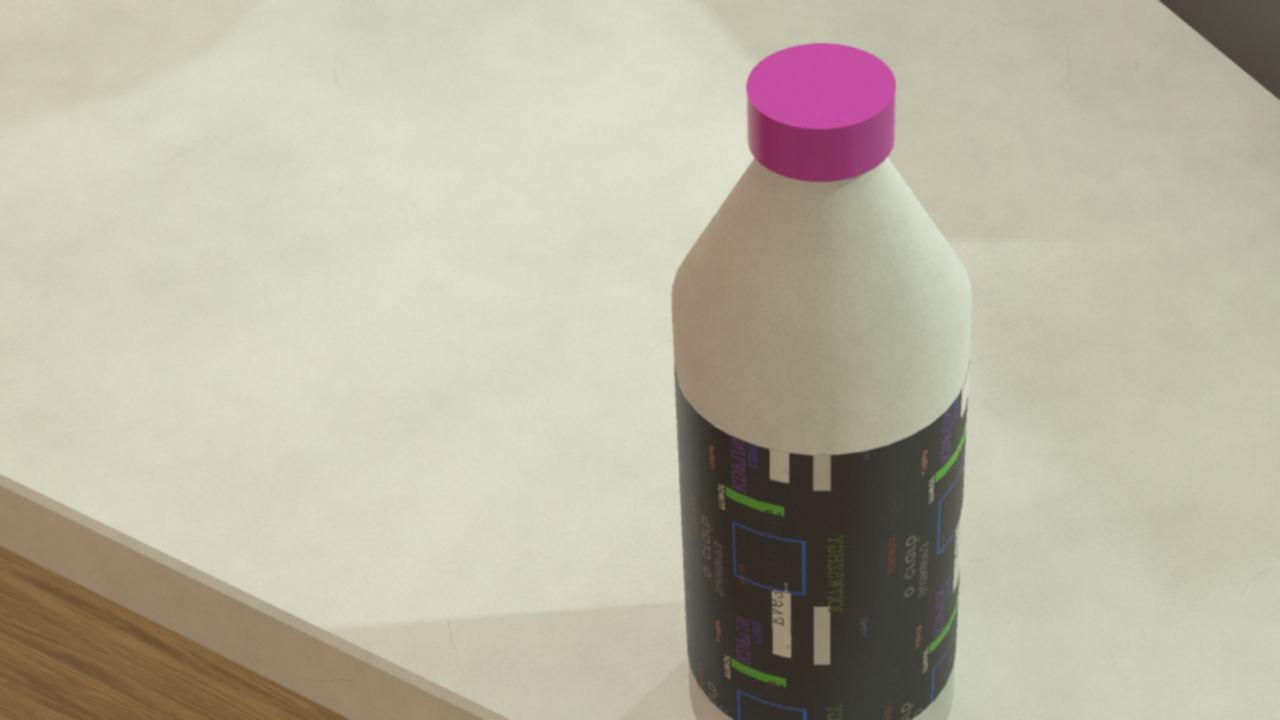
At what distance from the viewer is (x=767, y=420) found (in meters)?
0.563

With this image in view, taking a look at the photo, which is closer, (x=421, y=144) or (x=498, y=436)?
(x=498, y=436)

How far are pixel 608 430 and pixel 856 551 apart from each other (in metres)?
0.159

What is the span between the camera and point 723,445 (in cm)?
57.6

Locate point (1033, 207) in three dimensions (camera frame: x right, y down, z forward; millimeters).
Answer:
(116, -45, 798)

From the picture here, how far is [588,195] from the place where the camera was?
2.664 ft

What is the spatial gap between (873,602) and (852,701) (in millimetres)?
31

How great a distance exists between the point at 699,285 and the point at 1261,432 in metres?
0.218

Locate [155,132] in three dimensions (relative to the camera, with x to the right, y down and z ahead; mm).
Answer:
(-151, -71, 846)

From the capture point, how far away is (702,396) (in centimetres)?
57.3

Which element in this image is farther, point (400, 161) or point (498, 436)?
point (400, 161)

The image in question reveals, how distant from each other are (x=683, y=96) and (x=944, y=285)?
0.972 ft

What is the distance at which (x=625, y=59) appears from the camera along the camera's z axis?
866 mm

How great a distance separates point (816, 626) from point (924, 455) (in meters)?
0.050

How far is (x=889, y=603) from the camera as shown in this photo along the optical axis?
599 mm

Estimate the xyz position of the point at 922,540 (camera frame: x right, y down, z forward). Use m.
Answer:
(0.062, 0.039, 0.593)

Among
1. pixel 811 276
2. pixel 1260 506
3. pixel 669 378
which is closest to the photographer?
pixel 811 276

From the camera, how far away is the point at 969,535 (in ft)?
2.281

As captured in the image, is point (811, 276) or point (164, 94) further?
point (164, 94)

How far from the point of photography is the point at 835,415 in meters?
0.558

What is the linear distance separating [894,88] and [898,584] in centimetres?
11.7

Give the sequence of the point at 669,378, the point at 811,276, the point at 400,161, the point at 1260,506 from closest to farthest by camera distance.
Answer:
1. the point at 811,276
2. the point at 1260,506
3. the point at 669,378
4. the point at 400,161

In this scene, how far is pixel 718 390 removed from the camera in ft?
1.858
